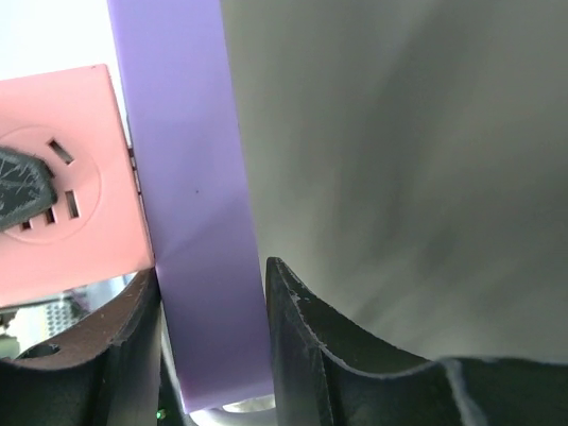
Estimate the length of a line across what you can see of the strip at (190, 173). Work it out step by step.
Actual size: about 2.9 cm
Edge pixels: (141, 182), (243, 165)
Size in the image = sqrt((243 - 141)^2 + (182 - 165)^2) = 103 px
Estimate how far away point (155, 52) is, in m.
0.109
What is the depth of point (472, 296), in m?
0.127
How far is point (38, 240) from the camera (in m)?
0.106
